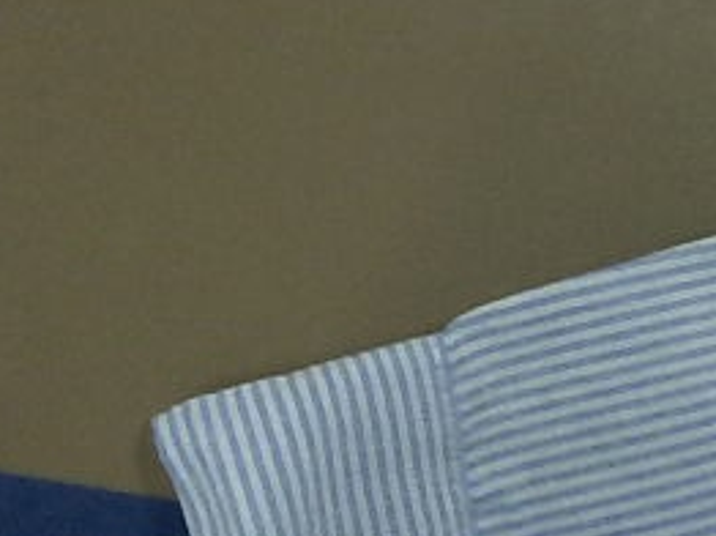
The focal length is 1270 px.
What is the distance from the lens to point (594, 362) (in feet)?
0.64

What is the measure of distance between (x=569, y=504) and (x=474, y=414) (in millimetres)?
20

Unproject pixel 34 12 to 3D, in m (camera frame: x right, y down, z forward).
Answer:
(-0.046, -0.037, 0.183)

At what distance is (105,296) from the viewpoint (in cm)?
18.3

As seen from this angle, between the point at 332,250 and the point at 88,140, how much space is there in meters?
0.04

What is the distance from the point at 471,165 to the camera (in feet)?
0.64

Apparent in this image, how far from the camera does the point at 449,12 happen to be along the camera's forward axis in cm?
19.6

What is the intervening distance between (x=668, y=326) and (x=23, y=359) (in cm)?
9.7

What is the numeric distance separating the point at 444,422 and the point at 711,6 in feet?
0.27

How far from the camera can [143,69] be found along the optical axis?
18.6 cm

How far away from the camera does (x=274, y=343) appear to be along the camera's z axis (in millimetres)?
189

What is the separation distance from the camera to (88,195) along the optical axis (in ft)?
0.60

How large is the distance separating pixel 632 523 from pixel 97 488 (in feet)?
0.26

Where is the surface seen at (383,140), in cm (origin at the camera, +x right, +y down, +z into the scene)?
(0.4, -1.9, 19.3)

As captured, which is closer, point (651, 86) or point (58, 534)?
point (58, 534)

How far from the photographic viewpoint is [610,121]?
0.659 ft

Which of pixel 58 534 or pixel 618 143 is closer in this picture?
pixel 58 534

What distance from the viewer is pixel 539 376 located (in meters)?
0.19

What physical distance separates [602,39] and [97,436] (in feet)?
0.32

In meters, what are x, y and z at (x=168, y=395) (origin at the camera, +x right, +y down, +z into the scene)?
(-0.027, 0.018, 0.185)
